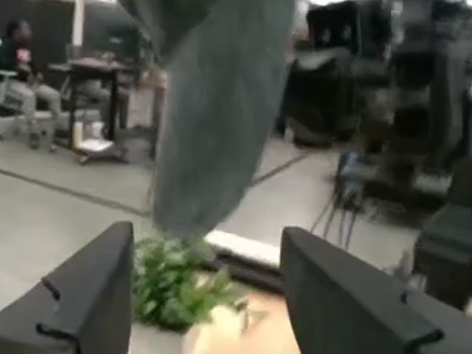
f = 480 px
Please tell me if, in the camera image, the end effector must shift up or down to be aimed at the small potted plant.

down

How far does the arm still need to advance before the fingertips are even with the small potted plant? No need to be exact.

approximately 31 cm

